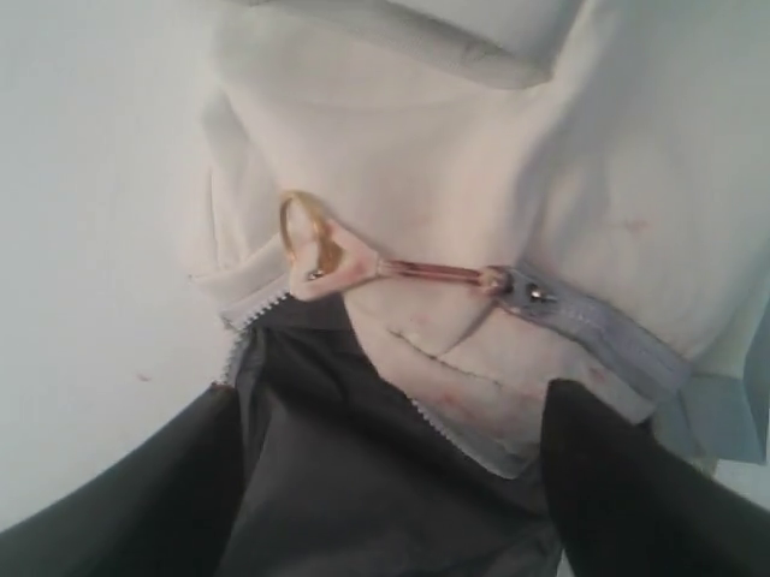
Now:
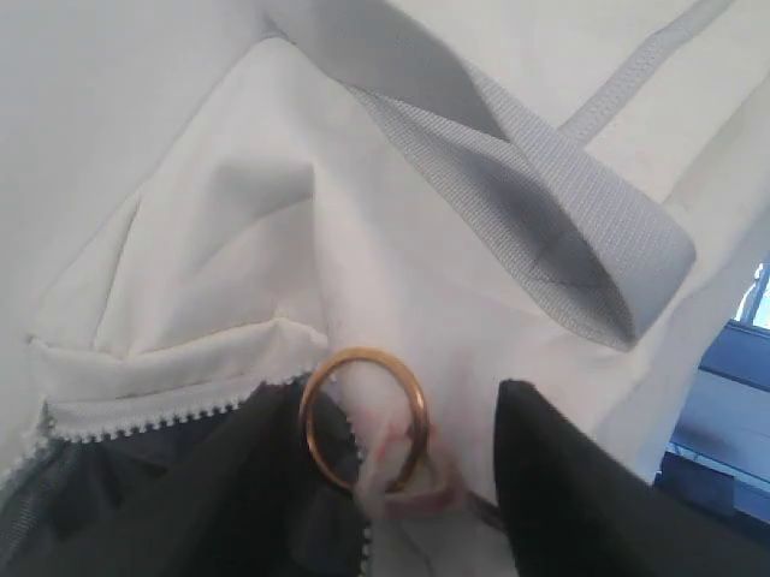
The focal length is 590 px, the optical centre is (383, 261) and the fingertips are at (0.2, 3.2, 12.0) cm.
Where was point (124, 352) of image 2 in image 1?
[235, 263]
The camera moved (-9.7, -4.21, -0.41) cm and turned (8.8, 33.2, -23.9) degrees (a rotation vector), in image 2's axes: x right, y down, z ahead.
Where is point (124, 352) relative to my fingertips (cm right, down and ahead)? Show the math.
In image 1: (235, 263)
Lens distortion: small
With the camera's turn undone = (235, 263) rotated by (-8.8, -33.2, 23.9) degrees = (-248, 195)
Shift in x = -248 − 124 = -372 px
Pixels from centre = -248 − 383 = -631 px
Depth = (focal length × move right − pixels from centre × move ahead) ÷ shift = (590 × (-9.7) − (-631) × (-0.41)) ÷ (-372) = (-5723 − 258.71) ÷ (-372) = -5981.71 ÷ (-372) = 16.1 cm
Right of the camera = (x − centre x) × depth ÷ focal length = (124 − 383) × 16.1 ÷ 590 = -7.1 cm
Down from the camera = (y − centre y) × depth ÷ focal length = (352 − 261) × 16.1 ÷ 590 = 2.5 cm
From the fingertips = (right, down, depth) − fingertips = (-7.1, 2.5, 16.1) − (0.2, 3.2, 12.0) = (-7.3, -0.7, 4.1) cm
Between the fingers? no
